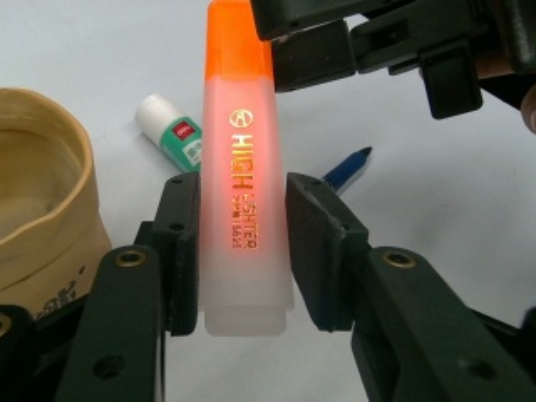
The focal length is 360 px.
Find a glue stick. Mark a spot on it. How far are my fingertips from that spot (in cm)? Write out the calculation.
Where the fingertips would meet: at (250, 221), depth ≈ 11.2 cm
Glue stick: at (170, 128), depth ≈ 20.5 cm
Forward = object depth − fingertip depth = 20.5 − 11.2 = 9.3 cm
Right of the fingertips ≈ -3.7 cm
Down from the fingertips ≈ -4.7 cm
Distance = √(forward² + right² + down²) = √(9.3² + (-3.7)² + (-4.7)²) = 11.1 cm
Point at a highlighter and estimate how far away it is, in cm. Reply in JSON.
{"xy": [245, 298], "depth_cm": 8.4}
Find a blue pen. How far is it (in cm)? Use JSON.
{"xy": [349, 166], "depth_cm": 22.8}
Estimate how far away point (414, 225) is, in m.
0.224
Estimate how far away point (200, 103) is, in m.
0.257
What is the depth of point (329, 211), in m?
0.081
